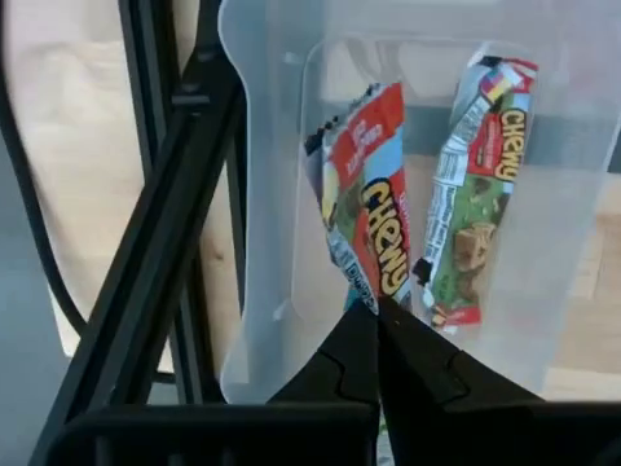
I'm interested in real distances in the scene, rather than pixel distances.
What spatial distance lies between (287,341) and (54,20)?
0.26m

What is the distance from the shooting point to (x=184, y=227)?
16.9 cm

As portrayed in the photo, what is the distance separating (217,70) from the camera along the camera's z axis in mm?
191

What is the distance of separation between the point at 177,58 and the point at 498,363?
10.80 inches

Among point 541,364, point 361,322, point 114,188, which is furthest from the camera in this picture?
point 114,188

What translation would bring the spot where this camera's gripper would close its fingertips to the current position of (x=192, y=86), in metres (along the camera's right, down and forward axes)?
(-0.067, -0.084, 0.077)

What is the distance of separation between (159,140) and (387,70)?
0.469ft

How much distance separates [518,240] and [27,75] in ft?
1.09

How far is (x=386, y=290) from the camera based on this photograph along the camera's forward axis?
9.9 centimetres

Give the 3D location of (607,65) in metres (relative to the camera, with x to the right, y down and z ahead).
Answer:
(0.144, -0.081, 0.194)

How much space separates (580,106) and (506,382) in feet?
0.65

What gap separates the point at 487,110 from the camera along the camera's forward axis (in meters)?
0.19

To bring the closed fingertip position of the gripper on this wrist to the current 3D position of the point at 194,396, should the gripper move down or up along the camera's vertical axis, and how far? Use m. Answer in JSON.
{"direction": "down", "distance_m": 0.104}

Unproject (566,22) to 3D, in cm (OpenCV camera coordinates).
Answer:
(12.3, -10.1, 19.4)

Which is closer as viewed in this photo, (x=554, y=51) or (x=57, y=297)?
(x=554, y=51)

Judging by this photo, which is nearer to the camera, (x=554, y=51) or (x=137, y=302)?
(x=137, y=302)

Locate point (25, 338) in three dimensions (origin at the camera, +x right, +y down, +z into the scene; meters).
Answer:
(-0.288, 0.107, 0.433)

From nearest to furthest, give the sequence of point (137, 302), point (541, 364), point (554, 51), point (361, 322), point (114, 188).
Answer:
point (361, 322)
point (137, 302)
point (554, 51)
point (541, 364)
point (114, 188)

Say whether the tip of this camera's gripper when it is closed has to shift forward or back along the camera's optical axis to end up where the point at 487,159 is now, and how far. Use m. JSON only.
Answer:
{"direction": "forward", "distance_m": 0.085}

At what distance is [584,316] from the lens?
9.29 inches

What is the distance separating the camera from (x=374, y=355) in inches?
2.90

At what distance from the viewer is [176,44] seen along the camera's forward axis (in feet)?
0.83

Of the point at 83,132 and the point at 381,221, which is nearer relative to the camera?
the point at 381,221

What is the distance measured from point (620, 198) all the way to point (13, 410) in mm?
612

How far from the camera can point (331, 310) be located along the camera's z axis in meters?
0.29

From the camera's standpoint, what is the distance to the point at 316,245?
0.28 m

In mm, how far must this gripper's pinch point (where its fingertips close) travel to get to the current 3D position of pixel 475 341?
180
